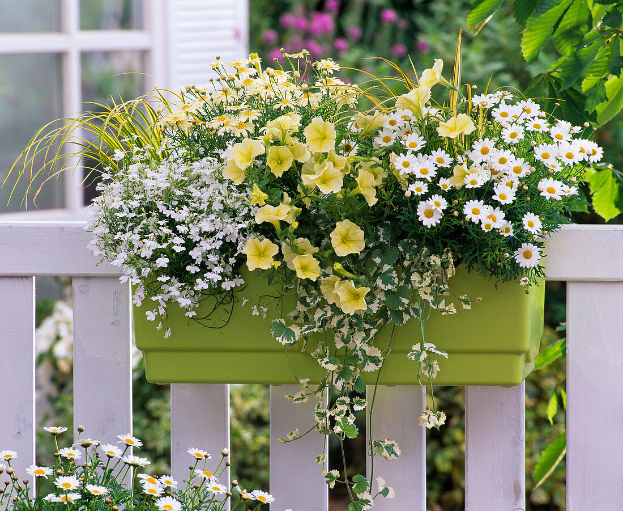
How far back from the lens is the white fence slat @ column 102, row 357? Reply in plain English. The scene depth at the white fence slat @ column 102, row 357 is 1.58 metres.
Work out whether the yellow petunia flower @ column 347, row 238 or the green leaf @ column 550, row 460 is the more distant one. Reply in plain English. Looking at the yellow petunia flower @ column 347, row 238 and the green leaf @ column 550, row 460, the one further back is the green leaf.
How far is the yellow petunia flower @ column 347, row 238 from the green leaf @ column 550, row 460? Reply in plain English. As the crow flies, the yellow petunia flower @ column 347, row 238 to the green leaf @ column 550, row 460 is 0.62 metres.
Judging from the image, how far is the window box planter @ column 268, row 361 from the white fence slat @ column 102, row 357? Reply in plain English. Measured in 3D, the distance from the window box planter @ column 268, row 361 to the white fence slat @ column 102, row 357 is 0.31 metres.
